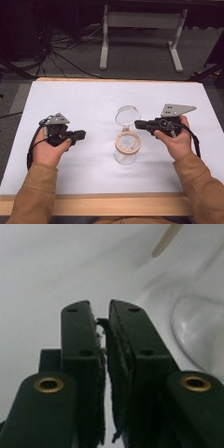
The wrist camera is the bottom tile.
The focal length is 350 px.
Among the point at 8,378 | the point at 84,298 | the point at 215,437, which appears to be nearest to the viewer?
the point at 215,437

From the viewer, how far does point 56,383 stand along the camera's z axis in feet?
0.25

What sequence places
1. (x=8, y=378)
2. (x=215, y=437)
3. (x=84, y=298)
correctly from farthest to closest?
(x=84, y=298), (x=8, y=378), (x=215, y=437)

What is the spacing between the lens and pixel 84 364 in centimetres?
8.0

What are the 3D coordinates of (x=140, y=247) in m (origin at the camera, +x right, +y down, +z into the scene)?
(0.021, -0.071, 0.283)

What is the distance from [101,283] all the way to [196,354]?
0.08 metres

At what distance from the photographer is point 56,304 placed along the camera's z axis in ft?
0.72

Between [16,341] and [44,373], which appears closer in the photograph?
[44,373]

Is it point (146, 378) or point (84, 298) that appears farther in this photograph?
point (84, 298)

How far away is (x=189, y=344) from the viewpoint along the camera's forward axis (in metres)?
0.24

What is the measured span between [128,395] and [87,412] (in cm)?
1.0

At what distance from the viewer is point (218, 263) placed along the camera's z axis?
0.21m

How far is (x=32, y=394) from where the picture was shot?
72 mm

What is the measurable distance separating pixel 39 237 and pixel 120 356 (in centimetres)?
18.8

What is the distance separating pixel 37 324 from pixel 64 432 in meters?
0.15

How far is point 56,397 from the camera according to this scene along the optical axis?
0.07 m

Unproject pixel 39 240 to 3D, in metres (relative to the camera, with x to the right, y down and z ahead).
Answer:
(-0.053, -0.069, 0.248)

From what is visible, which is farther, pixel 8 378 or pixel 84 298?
pixel 84 298

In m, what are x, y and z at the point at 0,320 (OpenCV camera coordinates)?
(-0.066, -0.009, 0.200)

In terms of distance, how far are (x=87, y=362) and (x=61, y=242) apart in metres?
0.19

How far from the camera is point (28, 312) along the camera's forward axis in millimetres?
210

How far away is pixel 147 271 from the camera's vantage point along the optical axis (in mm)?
269

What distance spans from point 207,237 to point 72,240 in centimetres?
13.1
